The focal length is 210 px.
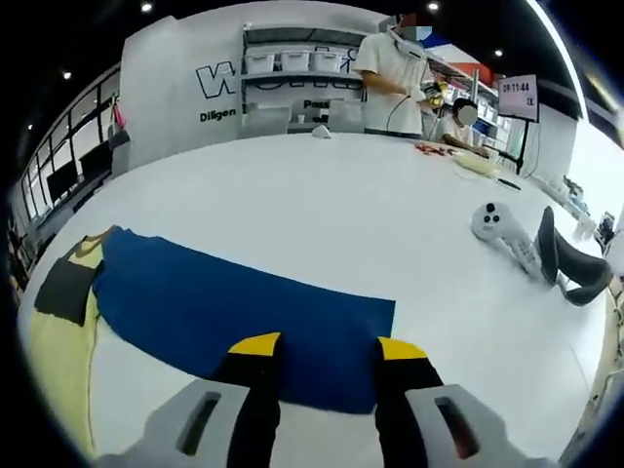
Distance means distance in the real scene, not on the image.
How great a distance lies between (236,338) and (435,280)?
0.573 feet

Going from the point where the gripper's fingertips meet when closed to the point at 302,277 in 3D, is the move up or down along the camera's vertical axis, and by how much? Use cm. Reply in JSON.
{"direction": "up", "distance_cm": 2.7}

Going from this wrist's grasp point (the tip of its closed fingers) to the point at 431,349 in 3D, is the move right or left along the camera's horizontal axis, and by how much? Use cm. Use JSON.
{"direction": "right", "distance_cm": 6.5}

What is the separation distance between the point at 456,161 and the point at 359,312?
2.505 ft

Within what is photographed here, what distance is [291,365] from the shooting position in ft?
0.364

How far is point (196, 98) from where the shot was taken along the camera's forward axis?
161.9 centimetres

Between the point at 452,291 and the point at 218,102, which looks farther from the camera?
the point at 218,102

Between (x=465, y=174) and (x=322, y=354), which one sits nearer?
(x=322, y=354)

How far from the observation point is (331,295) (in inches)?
6.18

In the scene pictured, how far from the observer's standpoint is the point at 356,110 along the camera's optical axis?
66.59 inches

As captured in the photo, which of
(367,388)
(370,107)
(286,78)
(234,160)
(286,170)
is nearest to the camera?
(367,388)

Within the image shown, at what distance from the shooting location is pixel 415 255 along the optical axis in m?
0.198

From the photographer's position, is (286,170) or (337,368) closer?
(337,368)

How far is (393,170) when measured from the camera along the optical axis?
1.395 ft

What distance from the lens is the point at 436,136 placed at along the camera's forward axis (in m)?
1.395

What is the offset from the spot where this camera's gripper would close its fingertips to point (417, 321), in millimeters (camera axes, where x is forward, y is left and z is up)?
(11, -60, -3)

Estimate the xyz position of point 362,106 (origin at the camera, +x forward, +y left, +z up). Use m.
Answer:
(1.688, -0.379, 1.367)

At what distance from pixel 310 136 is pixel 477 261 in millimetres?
806

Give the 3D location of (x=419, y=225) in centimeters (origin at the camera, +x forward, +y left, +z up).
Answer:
(24.4, -12.3, 2.4)

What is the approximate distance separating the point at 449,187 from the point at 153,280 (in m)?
0.521

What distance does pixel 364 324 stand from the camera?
13.6cm

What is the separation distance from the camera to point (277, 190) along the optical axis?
31.5cm

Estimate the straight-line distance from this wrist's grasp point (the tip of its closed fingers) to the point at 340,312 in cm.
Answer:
1.8

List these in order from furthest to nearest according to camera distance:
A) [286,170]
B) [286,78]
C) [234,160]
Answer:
1. [286,78]
2. [234,160]
3. [286,170]

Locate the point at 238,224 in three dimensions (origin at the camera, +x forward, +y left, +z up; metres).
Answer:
(0.235, 0.104, 0.024)

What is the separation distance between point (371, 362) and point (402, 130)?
45.59 inches

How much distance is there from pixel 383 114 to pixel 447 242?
3.264ft
